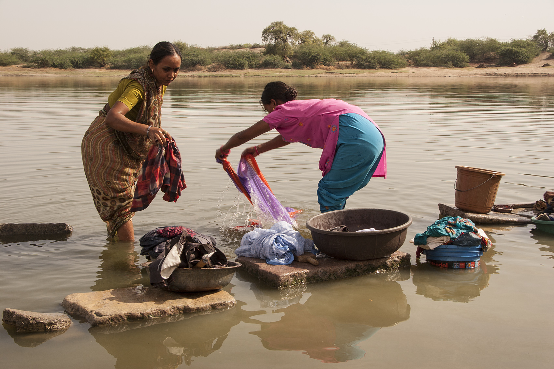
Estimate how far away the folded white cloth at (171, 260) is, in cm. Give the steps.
Edges: (182, 244), (161, 277)
Physical size ≈ 27.0 cm
Size in the image = √((182 − 161)² + (277 − 244)²) = 39 px
Focal length ≈ 460 px
Distance = focal length × physical size / size in the image = 460 × 27.0 / 39 = 318.5 cm
